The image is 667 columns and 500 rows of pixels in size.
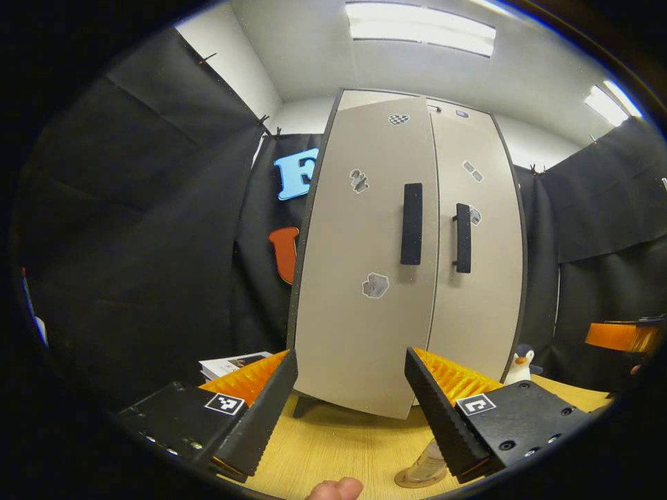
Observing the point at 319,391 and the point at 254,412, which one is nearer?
the point at 254,412

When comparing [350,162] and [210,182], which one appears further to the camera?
[210,182]

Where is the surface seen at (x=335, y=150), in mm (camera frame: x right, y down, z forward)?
(-2, -258, 469)

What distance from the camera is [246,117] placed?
0.929 m

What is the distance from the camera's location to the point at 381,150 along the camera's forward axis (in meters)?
0.408

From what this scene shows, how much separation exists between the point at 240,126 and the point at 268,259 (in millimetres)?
795

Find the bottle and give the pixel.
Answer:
(427, 464)

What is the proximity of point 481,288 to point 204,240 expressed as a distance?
958 millimetres

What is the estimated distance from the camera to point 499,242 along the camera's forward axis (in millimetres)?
388

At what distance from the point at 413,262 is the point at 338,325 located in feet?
0.606

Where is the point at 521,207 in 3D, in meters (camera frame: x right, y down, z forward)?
(0.446, -0.120, 0.391)

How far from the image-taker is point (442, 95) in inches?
51.95

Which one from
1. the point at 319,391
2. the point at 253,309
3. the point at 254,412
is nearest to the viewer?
the point at 254,412

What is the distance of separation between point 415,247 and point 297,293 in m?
0.253

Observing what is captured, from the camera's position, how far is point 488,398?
2.18 inches

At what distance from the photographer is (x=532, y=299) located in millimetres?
782

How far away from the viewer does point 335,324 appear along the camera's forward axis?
392mm

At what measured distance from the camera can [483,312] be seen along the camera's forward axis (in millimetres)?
373
